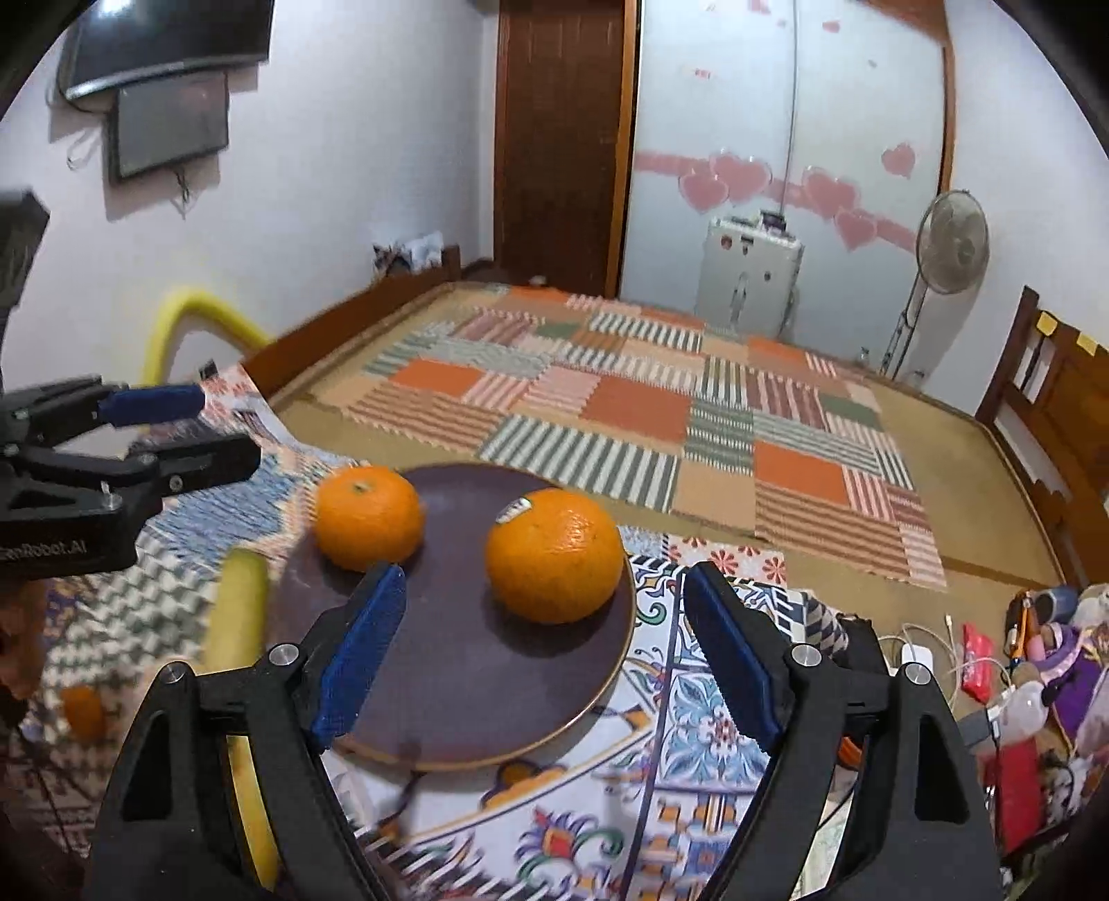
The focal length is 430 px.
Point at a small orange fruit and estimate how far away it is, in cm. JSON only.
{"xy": [556, 561], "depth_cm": 18.3}
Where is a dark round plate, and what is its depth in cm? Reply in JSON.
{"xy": [471, 686], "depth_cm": 18.2}
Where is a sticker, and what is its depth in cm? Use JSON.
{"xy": [521, 504], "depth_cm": 20.6}
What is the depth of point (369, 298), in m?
0.950
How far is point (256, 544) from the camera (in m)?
0.249
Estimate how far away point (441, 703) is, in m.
0.172
